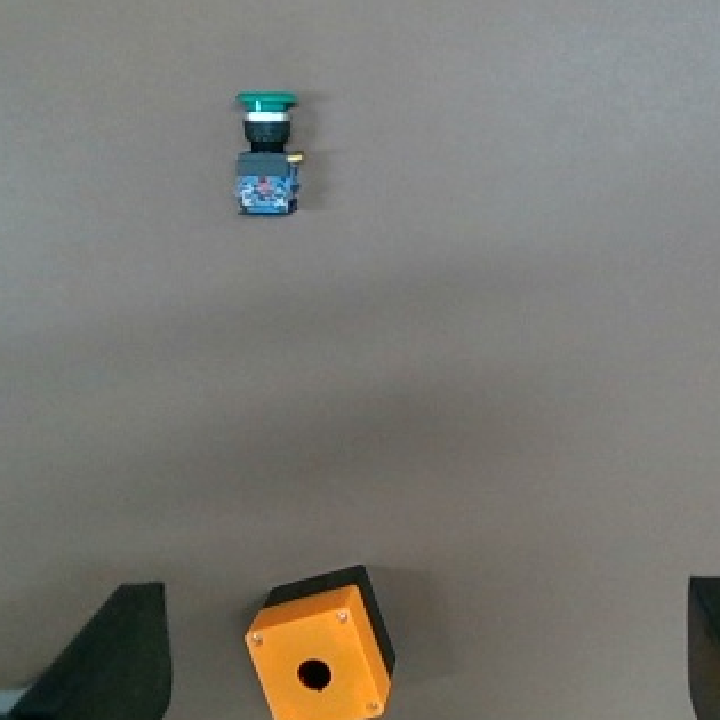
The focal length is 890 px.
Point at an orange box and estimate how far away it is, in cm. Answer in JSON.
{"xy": [318, 650], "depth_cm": 57.5}
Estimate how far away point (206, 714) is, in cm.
65.3
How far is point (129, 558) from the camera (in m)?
0.638
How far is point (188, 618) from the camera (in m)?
0.642
